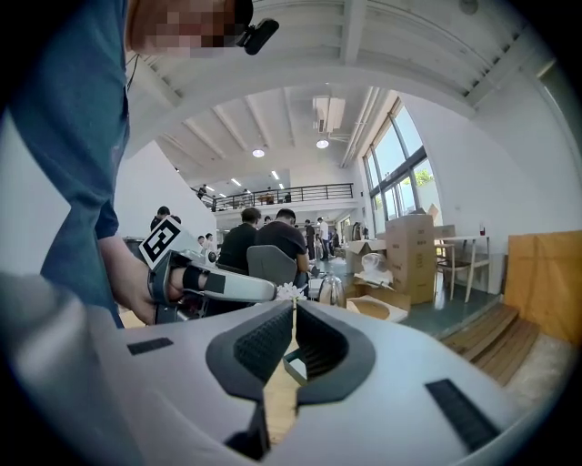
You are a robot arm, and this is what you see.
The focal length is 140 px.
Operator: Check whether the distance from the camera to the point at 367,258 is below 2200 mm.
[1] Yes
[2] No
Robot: 1
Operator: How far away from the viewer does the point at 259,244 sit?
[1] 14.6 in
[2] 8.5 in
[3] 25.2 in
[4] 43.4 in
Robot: 4
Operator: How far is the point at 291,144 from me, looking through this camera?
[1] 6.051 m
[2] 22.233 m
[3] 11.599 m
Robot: 1
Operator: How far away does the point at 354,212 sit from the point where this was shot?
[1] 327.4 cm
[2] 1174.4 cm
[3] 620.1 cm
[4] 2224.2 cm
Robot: 3
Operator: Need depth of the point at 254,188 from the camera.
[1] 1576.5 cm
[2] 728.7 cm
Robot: 2
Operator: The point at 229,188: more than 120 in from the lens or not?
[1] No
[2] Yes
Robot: 2
